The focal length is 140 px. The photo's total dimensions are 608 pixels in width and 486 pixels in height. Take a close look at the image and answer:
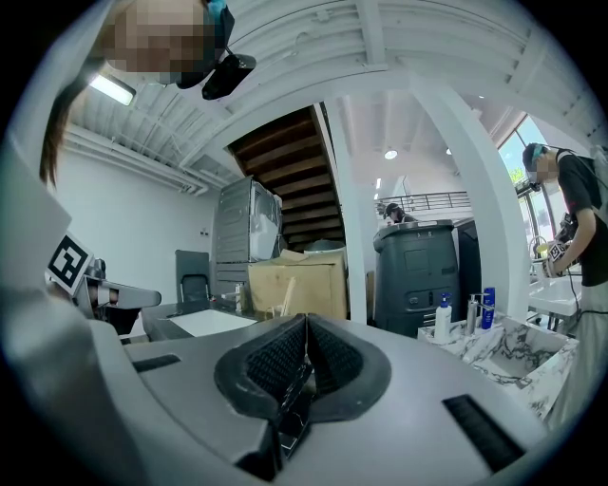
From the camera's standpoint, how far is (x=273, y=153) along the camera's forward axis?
5.726 ft

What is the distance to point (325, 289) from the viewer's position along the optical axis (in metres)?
0.634

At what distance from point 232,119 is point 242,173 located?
0.860 m

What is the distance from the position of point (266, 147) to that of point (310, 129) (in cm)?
63.1

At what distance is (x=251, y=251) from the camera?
1200 millimetres

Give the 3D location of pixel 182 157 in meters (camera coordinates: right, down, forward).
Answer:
(-1.850, -1.302, 1.565)

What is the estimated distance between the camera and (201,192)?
2.262m

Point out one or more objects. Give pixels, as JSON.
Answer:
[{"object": "marbled counter", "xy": [513, 357]}]

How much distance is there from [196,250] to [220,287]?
1640 mm

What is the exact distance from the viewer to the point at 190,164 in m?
1.680

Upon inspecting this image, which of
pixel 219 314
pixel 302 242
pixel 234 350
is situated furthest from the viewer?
pixel 302 242

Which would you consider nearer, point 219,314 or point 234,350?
point 234,350

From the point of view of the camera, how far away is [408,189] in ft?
14.077

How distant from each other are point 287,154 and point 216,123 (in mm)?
977

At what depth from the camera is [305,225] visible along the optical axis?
263.2cm

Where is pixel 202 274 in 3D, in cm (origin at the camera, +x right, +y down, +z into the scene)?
(-186.5, 56.6, 224.1)

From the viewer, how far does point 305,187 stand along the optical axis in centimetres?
200.5

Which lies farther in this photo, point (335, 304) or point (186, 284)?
point (186, 284)
